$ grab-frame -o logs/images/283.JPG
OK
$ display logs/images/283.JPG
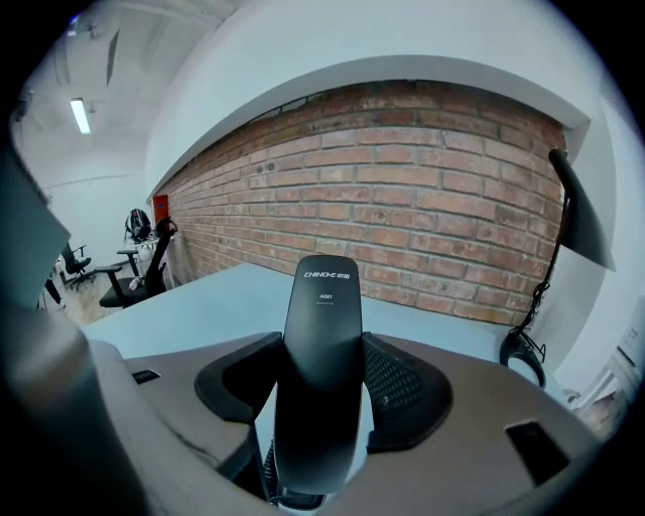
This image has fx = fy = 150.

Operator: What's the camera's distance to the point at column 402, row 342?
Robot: Around 71 millimetres
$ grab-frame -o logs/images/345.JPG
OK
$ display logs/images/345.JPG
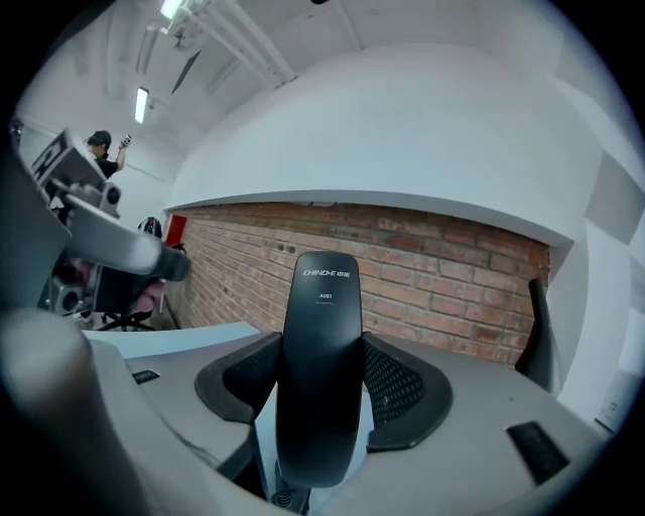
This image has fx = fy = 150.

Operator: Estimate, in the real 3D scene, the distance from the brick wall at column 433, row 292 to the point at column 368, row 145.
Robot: Around 558 millimetres
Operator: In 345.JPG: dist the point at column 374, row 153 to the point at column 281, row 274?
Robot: Around 631 millimetres
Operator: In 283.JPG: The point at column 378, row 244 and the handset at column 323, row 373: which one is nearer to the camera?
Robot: The handset at column 323, row 373
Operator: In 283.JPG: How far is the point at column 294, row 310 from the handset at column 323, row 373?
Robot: Around 41 millimetres
